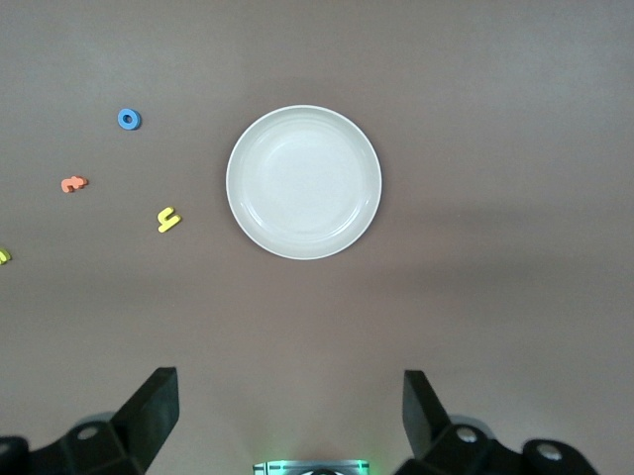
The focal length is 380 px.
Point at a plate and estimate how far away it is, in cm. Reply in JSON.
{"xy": [304, 170], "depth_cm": 50.4}
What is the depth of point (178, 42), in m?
0.46
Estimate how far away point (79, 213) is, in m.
0.52
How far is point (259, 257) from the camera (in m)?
0.54
